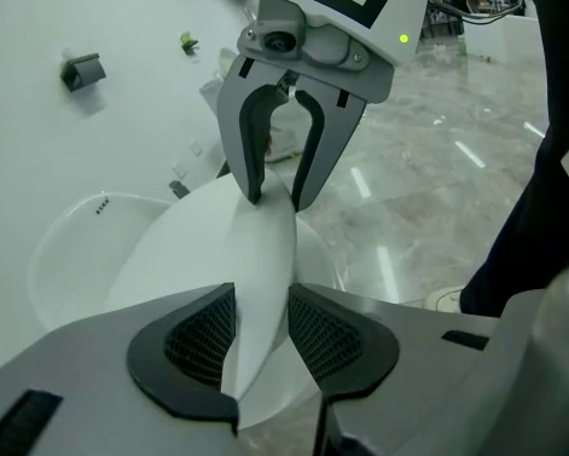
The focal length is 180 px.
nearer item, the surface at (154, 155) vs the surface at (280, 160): the surface at (154, 155)
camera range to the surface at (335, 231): 74cm
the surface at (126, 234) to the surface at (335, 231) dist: 70cm
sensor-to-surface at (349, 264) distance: 65cm
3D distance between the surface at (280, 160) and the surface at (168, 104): 86cm
